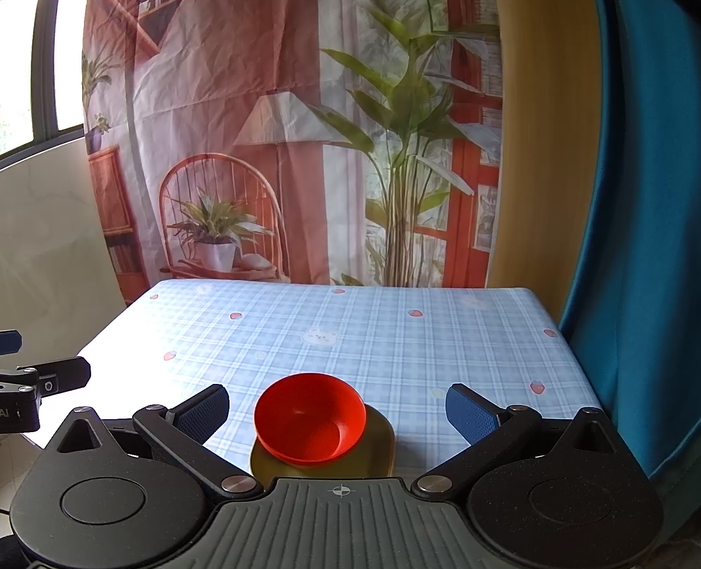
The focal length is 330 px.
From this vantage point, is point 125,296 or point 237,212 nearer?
point 237,212

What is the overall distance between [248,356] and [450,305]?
0.408 meters

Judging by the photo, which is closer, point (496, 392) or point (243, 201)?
point (496, 392)

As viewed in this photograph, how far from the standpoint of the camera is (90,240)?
1.072 metres

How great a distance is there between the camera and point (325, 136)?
2.350 ft

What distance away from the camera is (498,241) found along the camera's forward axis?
0.746 m

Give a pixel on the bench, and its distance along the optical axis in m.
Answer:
(353, 336), 0.591 m

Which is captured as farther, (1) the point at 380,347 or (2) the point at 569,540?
(1) the point at 380,347

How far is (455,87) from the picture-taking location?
60.5 cm

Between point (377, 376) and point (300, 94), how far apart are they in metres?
0.630

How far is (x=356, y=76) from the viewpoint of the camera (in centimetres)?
63.9

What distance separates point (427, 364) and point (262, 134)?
640 millimetres

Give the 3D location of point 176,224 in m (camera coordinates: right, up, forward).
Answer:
(-0.532, 0.191, 0.922)

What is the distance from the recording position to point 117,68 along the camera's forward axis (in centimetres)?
70.7

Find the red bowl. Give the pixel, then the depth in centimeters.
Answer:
(311, 416), 36.4 centimeters

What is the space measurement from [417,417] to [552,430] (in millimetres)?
370

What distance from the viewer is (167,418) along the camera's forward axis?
8.6cm

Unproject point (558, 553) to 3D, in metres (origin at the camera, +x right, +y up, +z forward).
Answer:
(0.032, -0.040, 0.031)

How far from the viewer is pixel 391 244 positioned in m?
0.806

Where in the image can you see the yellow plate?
(380,447)

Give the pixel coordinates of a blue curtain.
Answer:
(644, 220)
